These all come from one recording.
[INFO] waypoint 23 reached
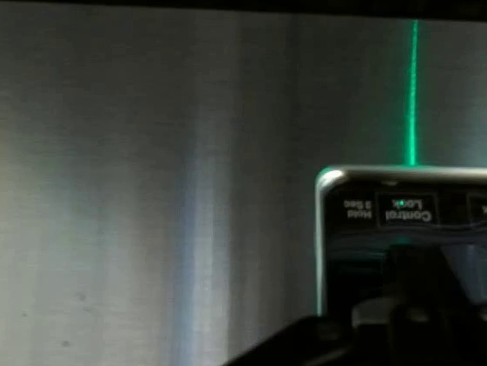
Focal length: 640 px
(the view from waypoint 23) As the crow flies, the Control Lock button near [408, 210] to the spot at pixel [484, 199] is 24 mm.
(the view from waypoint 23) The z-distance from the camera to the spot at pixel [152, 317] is 173 mm.
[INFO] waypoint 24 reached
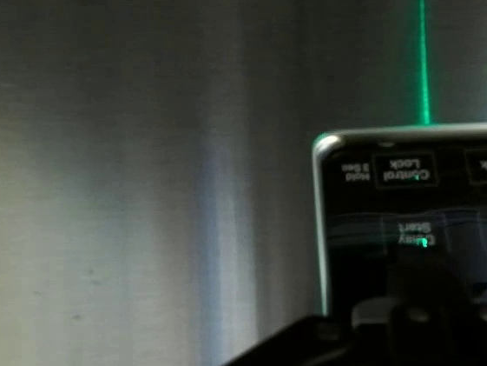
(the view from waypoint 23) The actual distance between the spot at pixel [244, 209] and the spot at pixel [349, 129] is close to 42 mm.
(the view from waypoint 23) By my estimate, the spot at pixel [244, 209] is 185 mm from the camera.
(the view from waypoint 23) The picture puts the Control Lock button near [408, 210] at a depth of 185 mm.
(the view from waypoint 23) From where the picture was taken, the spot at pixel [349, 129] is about 195 mm away.
